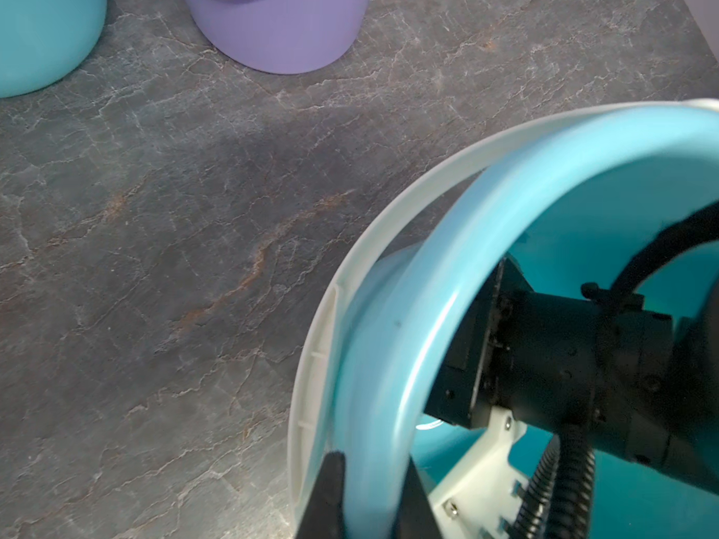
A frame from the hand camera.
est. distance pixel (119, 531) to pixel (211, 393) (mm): 94
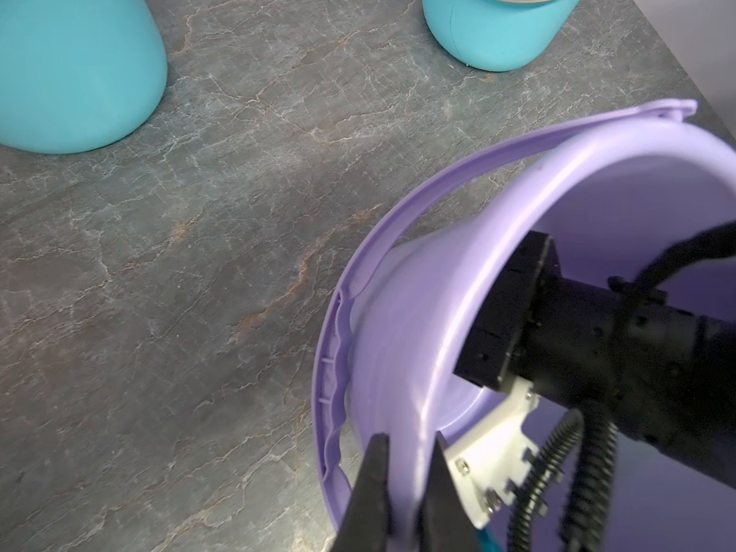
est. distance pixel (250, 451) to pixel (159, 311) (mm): 132
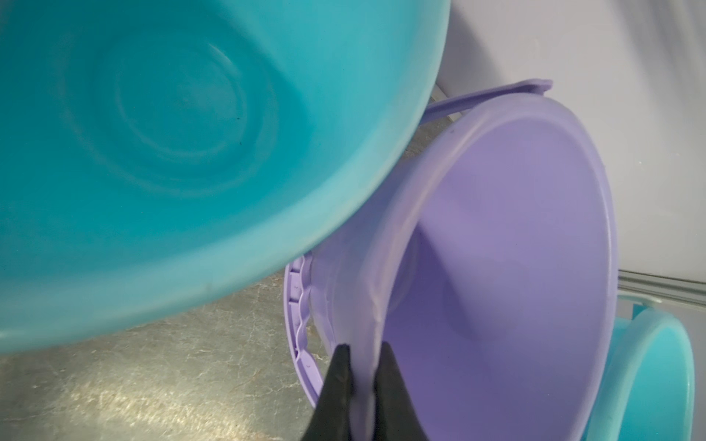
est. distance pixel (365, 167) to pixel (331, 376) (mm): 61
